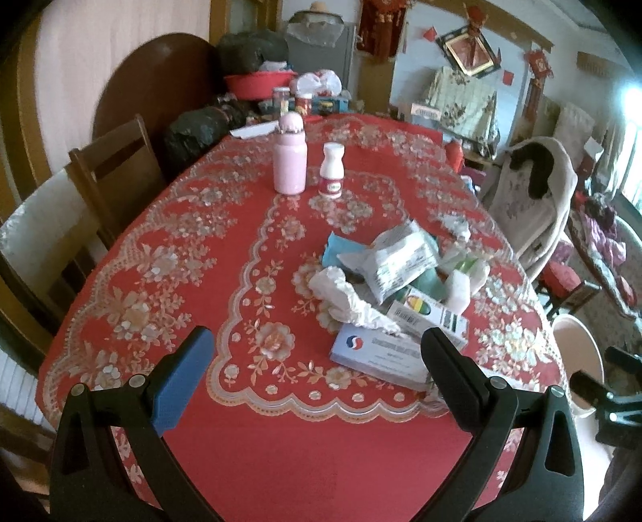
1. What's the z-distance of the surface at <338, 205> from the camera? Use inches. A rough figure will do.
19 in
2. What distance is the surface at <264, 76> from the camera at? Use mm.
1030 mm
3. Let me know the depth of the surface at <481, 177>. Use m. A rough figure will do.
1.56 m
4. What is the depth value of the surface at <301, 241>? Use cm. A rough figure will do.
39 cm
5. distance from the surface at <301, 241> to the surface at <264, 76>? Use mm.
1183 mm
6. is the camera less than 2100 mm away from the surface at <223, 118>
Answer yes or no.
yes
